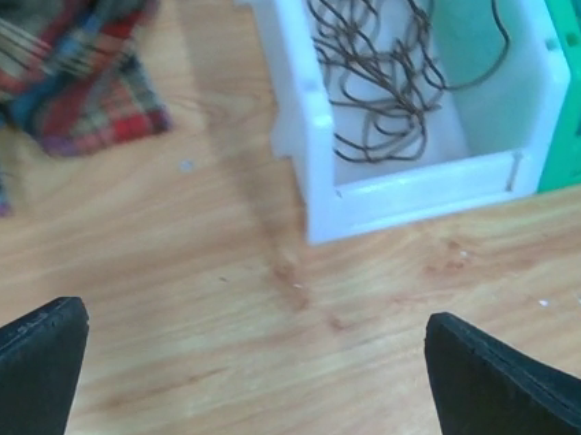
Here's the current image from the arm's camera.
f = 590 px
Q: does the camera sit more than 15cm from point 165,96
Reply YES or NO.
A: YES
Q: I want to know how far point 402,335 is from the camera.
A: Roughly 30.6cm
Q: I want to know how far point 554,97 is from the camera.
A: Roughly 27.1cm
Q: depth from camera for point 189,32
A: Roughly 32.4cm
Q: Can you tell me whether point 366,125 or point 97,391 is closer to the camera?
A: Point 97,391
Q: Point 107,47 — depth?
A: Roughly 28.6cm
